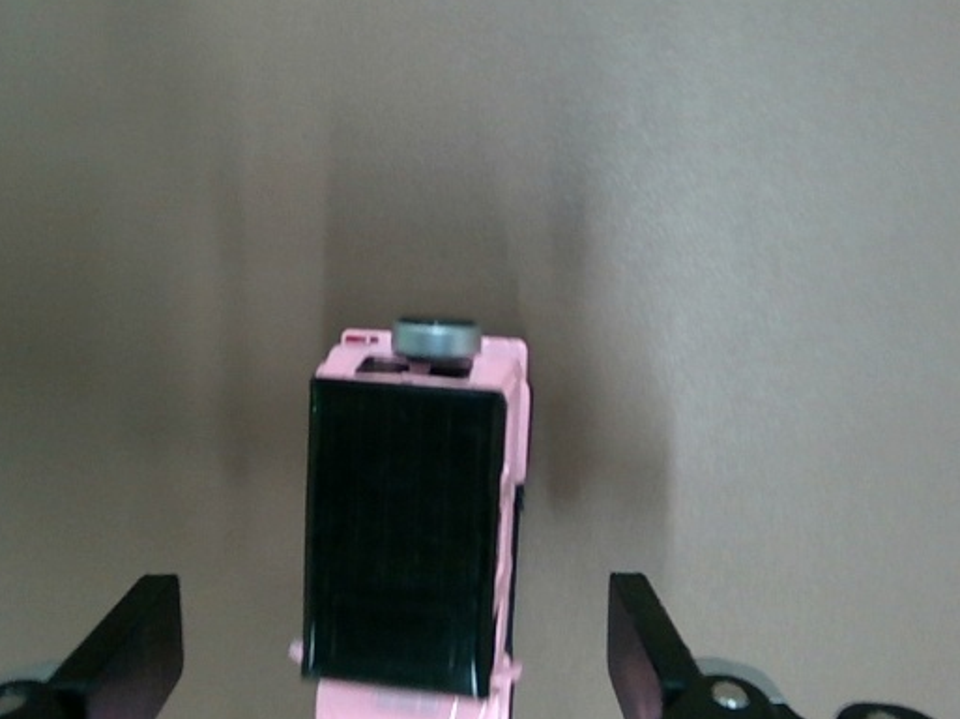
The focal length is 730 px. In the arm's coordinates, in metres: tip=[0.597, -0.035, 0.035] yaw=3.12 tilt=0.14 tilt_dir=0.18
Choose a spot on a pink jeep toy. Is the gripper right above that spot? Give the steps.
Pink jeep toy: at (408, 558)
Where the gripper would land: (396, 587)
Error right in the picture ~ 0.008 m
Error up in the picture ~ 0.016 m
Picture right, in the arm's axes = (cos(yaw), sin(yaw)) = (cos(3.12), sin(3.12)) = (-1.000, 0.022)
Picture up, in the arm's axes = (-sin(yaw), cos(yaw)) = (-0.022, -1.000)
Move = error right * picture right + error up * picture up = 0.008 * (-1.000, 0.022) + 0.016 * (-0.022, -1.000) = (-0.008, -0.016) m
New position = tip + move = (0.597, -0.035) + (-0.008, -0.016) = (0.589, -0.051) m
Length of the move = sqrt((-0.008)**2 + (-0.016)**2) = 0.018 m
Lined up (within 0.02 m)? 0.018 < 0.02, so yes
